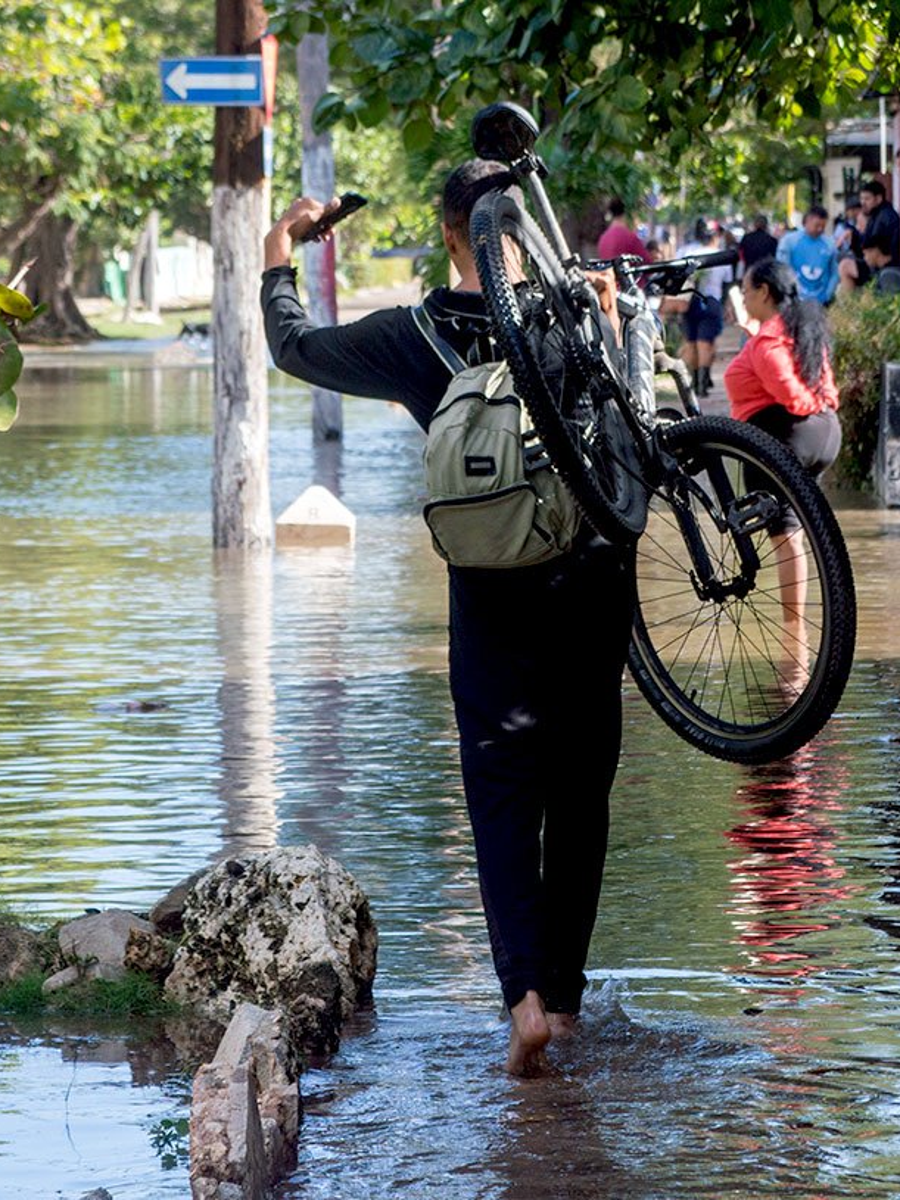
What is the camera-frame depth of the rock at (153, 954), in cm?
1084.8
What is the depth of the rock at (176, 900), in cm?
1122.2
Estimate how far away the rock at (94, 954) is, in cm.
1104.8
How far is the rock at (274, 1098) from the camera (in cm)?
880.3
